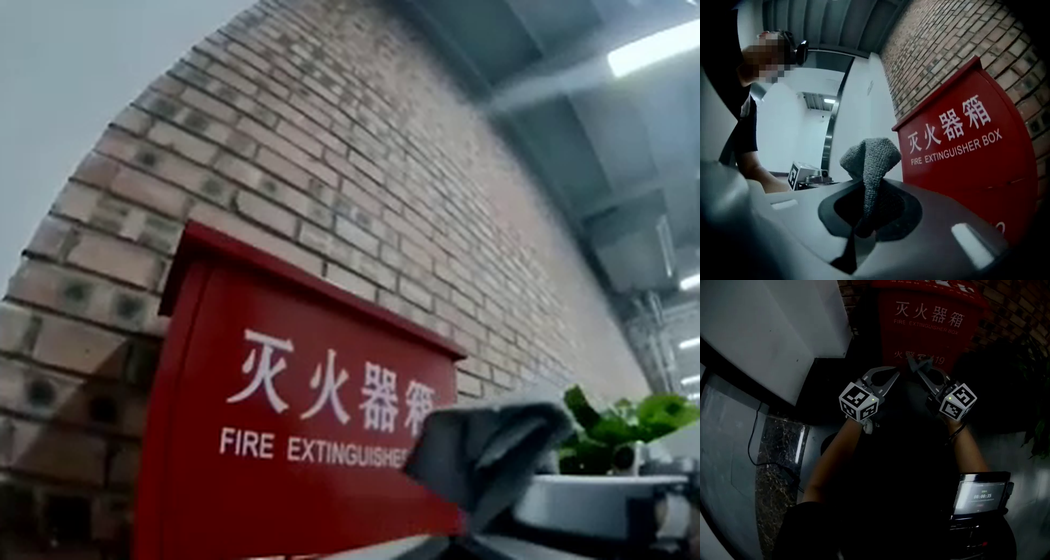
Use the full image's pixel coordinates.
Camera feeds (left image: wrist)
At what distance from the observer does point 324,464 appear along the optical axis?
0.239 meters

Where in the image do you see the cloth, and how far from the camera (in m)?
(487, 445), 0.097 m

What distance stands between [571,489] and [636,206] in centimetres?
359.6

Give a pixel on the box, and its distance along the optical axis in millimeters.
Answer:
(277, 480), 213 millimeters

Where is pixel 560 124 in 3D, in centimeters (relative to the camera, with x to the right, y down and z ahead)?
(154.3, -134.3, 221.8)

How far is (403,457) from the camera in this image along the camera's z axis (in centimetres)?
28.7

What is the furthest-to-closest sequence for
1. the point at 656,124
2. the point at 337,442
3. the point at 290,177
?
the point at 656,124 → the point at 290,177 → the point at 337,442

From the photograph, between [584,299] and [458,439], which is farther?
[584,299]

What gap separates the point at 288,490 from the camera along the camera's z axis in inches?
8.39

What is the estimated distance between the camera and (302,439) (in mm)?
241

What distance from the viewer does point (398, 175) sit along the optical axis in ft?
3.019

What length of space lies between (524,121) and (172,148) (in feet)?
8.526

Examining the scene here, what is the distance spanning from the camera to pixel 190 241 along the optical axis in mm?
264

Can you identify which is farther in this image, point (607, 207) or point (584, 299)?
point (607, 207)

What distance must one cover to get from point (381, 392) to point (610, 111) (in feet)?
9.599

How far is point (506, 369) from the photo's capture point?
2.868 ft

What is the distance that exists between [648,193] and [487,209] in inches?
92.50

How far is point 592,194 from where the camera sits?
252.4 cm

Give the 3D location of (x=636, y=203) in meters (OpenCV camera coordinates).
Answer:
(2.646, -0.951, 2.420)
